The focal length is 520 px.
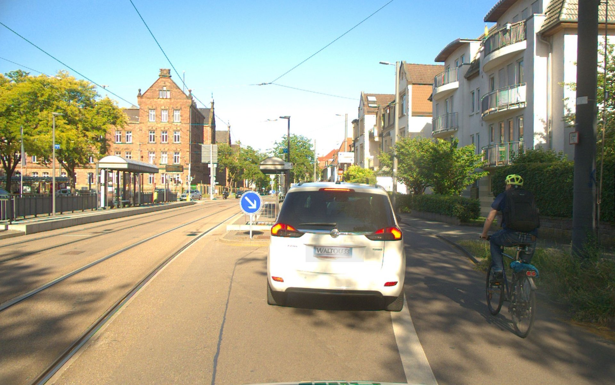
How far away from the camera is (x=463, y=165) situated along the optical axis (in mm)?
28495

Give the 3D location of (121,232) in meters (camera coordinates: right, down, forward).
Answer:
(-6.96, 1.48, 18.86)

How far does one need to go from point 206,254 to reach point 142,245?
2948 millimetres

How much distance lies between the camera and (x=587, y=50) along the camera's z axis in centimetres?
871

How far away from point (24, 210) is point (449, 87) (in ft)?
88.7

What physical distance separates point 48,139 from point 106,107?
7592 mm

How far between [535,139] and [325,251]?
71.2ft

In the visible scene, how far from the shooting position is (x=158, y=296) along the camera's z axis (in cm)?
742

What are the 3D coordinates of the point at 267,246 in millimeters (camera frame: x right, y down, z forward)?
(-1273, 1531, 14599)

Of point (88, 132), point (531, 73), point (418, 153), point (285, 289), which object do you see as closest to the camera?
point (285, 289)

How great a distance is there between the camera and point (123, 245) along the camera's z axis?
14.1 meters

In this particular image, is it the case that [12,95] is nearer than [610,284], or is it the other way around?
[610,284]

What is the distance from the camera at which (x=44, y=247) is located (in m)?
13.9

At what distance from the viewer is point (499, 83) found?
29039 millimetres

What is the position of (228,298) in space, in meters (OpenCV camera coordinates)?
(-1.18, 1.47, 7.27)

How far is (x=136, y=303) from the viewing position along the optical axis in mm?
7002

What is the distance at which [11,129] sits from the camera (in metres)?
51.6

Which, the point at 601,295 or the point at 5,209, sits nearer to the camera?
the point at 601,295

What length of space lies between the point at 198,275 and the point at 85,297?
2.33 meters

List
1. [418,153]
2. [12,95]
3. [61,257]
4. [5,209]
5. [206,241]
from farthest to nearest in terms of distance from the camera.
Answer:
[12,95] → [418,153] → [5,209] → [206,241] → [61,257]

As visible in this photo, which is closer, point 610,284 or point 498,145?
point 610,284

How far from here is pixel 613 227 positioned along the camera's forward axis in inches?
505

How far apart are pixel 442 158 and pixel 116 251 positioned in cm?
2017
